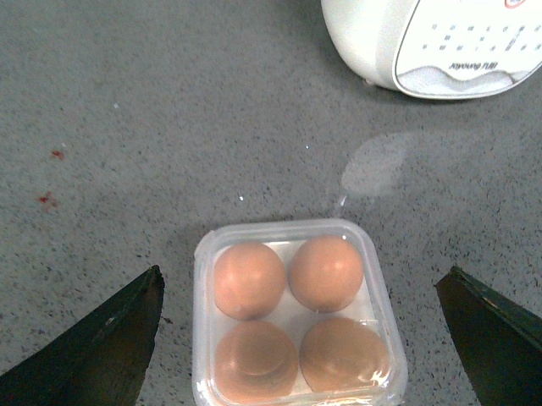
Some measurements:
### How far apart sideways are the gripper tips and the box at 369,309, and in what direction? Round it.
Right: 4 centimeters

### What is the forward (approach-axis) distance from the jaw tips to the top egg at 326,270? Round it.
6 centimeters

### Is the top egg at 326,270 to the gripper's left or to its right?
Right

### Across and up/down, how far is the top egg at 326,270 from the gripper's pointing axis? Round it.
Right: 2 centimeters; down: 5 centimeters

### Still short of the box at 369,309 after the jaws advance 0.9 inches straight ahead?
Yep

